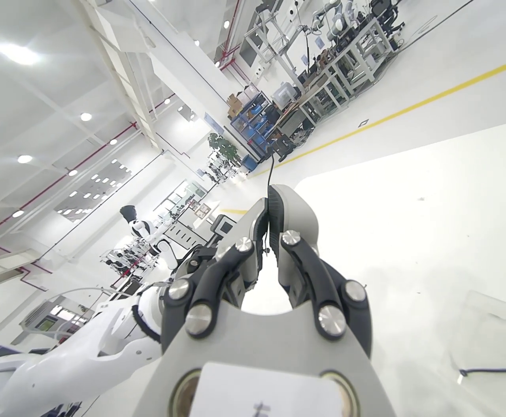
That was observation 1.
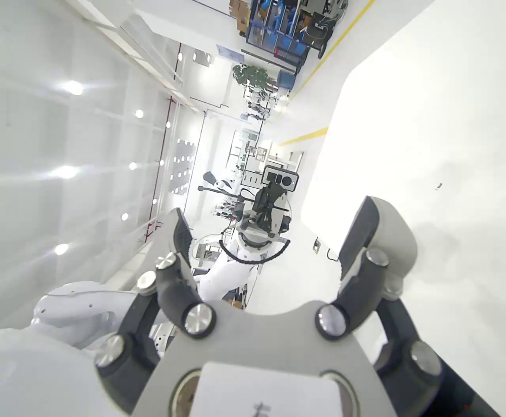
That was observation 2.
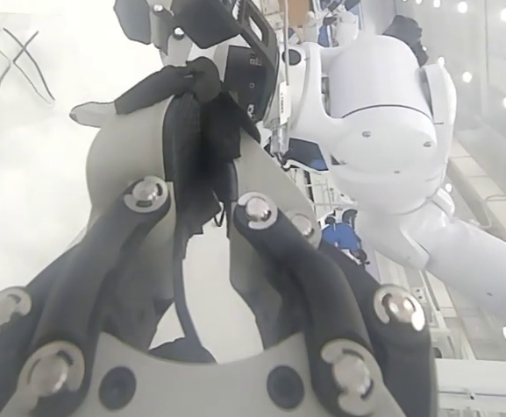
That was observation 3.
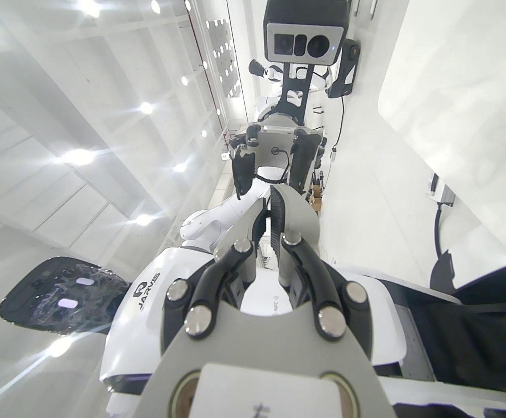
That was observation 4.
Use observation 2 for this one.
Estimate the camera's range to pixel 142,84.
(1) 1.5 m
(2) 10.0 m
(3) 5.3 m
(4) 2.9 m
(3)
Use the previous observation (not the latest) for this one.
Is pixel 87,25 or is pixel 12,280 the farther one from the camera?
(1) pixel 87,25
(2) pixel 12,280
(1)
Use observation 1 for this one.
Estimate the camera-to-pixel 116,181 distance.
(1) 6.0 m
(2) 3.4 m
(1)
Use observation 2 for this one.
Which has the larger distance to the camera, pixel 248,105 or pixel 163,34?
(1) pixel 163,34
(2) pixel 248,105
(2)
